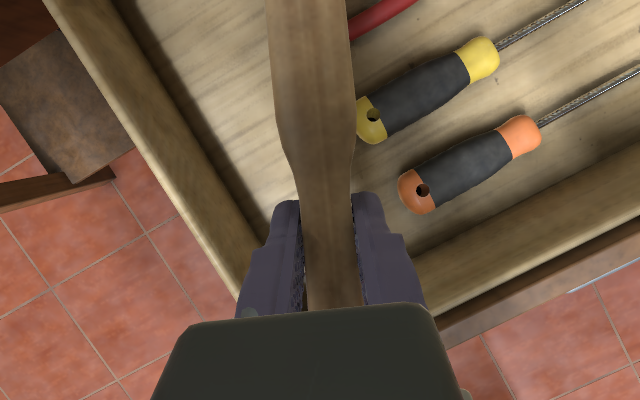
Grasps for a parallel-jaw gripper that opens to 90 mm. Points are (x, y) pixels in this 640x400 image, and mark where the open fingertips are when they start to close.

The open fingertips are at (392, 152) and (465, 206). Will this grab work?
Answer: No

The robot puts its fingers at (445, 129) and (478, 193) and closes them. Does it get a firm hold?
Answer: Yes

